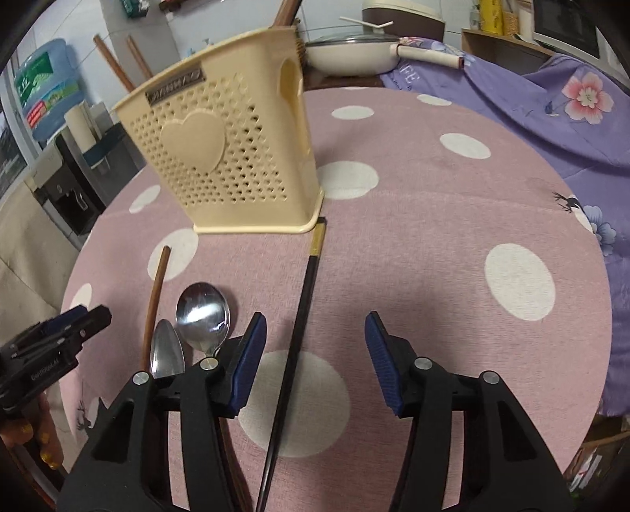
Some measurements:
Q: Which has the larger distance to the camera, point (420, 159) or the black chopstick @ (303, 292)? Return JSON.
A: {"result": "point (420, 159)"}
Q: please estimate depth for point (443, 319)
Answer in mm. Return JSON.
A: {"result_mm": 135}
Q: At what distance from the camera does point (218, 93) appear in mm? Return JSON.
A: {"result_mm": 111}
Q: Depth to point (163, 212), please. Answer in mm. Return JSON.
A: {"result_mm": 278}
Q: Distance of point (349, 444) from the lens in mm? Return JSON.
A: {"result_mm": 101}
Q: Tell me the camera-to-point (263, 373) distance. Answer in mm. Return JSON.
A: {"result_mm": 136}
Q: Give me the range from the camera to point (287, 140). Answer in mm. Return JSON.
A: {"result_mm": 140}
